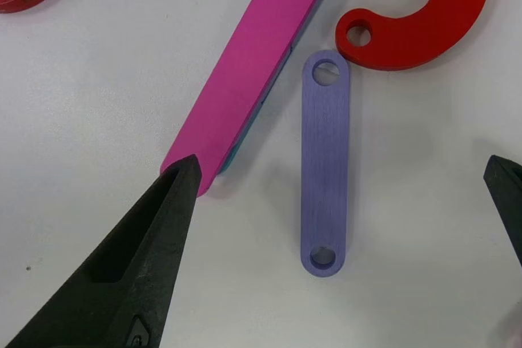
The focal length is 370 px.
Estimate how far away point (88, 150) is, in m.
0.154
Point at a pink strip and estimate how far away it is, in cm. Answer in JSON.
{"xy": [250, 74], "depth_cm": 13.7}
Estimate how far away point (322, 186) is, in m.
0.147
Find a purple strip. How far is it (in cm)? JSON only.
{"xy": [323, 166], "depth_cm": 14.6}
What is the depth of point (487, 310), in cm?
15.2
